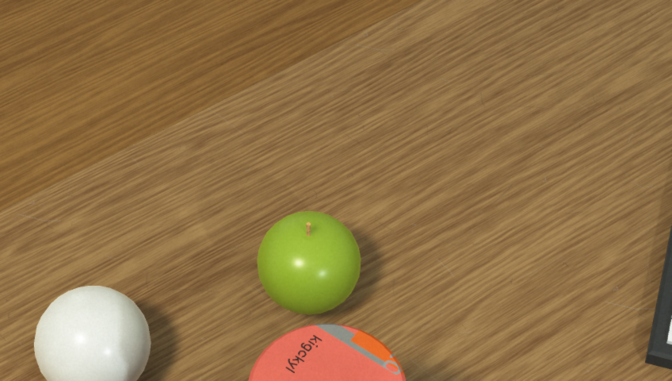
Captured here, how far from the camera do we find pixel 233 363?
0.856 m

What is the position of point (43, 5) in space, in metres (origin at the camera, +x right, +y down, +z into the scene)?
(-0.431, -0.272, 2.094)

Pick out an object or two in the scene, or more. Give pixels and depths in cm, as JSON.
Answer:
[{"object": "ball", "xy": [92, 337], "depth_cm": 79.3}]

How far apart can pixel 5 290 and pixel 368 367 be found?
285 mm

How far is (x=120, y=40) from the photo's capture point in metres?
2.052

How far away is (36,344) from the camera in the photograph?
80.9 cm

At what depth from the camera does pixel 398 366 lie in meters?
0.713

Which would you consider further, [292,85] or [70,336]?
[292,85]

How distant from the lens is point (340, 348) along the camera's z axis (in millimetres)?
718

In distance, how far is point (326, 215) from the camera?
0.863 meters

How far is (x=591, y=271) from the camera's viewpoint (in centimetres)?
90.0

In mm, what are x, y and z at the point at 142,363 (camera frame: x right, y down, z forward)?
(-111, 100, 816)

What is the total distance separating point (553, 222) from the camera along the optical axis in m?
0.924

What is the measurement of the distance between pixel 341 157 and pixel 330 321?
13.1 centimetres

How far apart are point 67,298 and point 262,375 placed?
158 millimetres

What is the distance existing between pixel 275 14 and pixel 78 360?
1.342 m

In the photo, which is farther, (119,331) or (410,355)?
(410,355)

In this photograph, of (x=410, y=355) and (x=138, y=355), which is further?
(x=410, y=355)
